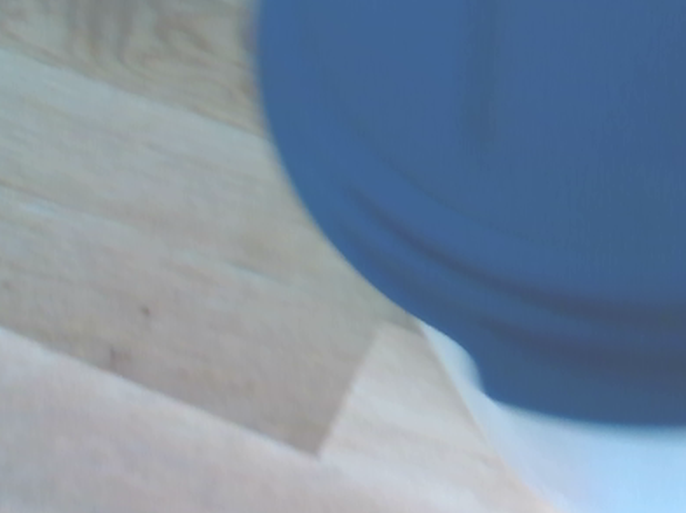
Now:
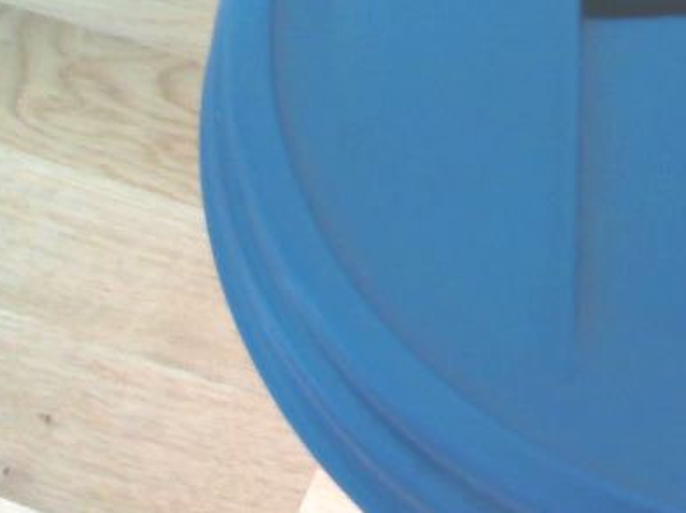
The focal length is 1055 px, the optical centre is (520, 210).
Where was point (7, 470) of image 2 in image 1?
[113, 352]
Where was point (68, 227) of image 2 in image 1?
[164, 156]
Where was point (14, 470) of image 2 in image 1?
[119, 352]
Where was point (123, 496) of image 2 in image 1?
[206, 375]
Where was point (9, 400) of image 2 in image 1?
[115, 296]
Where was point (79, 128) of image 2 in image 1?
[173, 73]
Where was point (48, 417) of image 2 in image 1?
[146, 310]
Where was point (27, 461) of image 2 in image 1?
[129, 345]
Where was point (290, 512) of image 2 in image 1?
[342, 392]
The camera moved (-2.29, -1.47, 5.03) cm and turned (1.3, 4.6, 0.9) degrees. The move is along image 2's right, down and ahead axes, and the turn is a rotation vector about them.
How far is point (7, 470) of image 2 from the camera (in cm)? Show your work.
Same point in image 1: (113, 352)
Lens distortion: small
Corrected for the turn = (113, 352) rotated by (-1.3, -4.6, -0.9) degrees = (13, 389)
Parallax in y = 389 − 470 = -81 px
Pixels from centre = 389 − 210 = 179 px
Depth = (focal length × move down − pixels from centre × move ahead) / parallax = (1055 × (-1.47) − 179 × 5.03) / (-81) = (-1550.85 − 900.37) / (-81) = -2451.22 / (-81) = 30.3 cm
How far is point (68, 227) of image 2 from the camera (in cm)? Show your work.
Same point in image 1: (164, 156)
Lens distortion: small
Corrected for the turn = (164, 156) rotated by (-1.3, -4.6, -0.9) degrees = (67, 185)
Parallax in y = 185 − 227 = -42 px
Pixels from centre = 185 − 210 = -25 px
Depth = (focal length × move down − pixels from centre × move ahead) / parallax = (1055 × (-1.47) − (-25) × 5.03) / (-42) = (-1550.85 − (-125.75)) / (-42) = -1425.1 / (-42) = 33.9 cm
